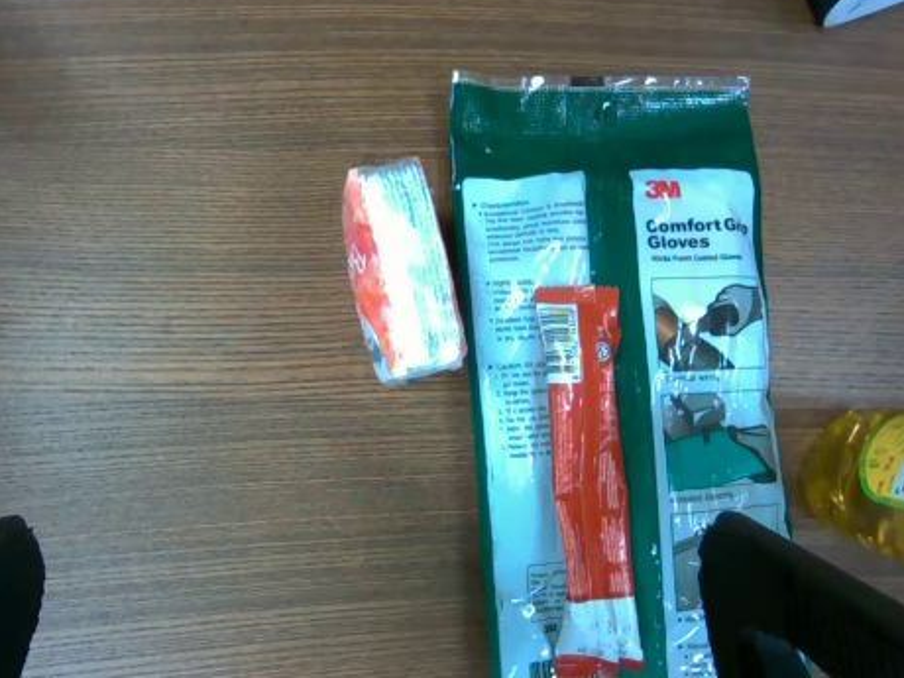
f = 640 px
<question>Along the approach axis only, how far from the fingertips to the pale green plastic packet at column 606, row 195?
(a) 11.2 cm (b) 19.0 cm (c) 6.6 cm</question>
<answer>b</answer>
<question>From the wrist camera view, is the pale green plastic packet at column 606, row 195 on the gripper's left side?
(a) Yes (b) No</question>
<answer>b</answer>
